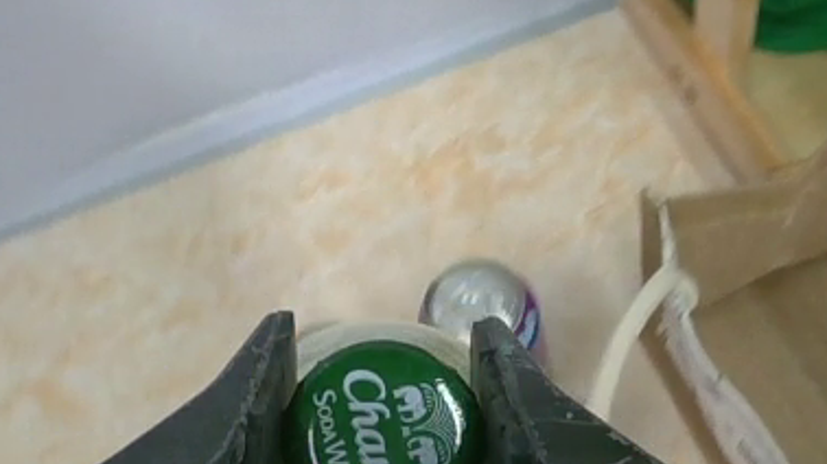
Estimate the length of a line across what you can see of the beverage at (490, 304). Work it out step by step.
Physical size: about 6.0 cm
Edge pixels: (428, 288), (538, 317)
Size in the image = sqrt((538 - 428)^2 + (317 - 288)^2) = 114 px
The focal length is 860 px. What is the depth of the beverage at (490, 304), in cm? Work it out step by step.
Distance = focal length * physical size / size in the image = 860 * 6.0 / 114 = 45.3 cm
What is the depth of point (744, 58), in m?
0.55
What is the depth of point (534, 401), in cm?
10.6
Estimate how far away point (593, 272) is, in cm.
56.8
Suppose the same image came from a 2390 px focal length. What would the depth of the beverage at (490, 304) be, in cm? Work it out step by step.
Distance = focal length * physical size / size in the image = 2390 * 6.0 / 114 = 125.8 cm
